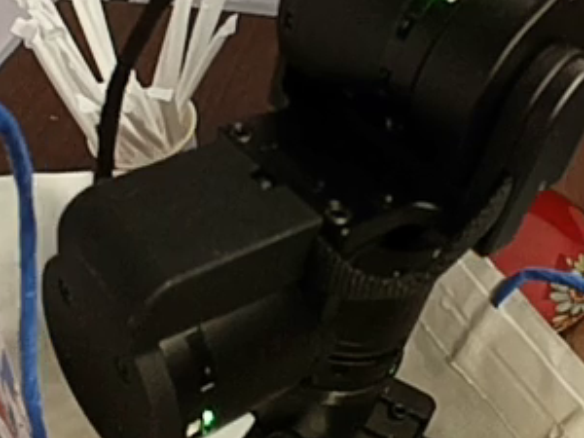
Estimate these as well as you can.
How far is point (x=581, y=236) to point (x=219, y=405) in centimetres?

45.0cm

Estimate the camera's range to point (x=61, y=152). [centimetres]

64.8cm

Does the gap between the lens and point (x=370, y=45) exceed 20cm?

no

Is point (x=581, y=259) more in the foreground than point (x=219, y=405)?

no

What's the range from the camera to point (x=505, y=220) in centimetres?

16.5cm

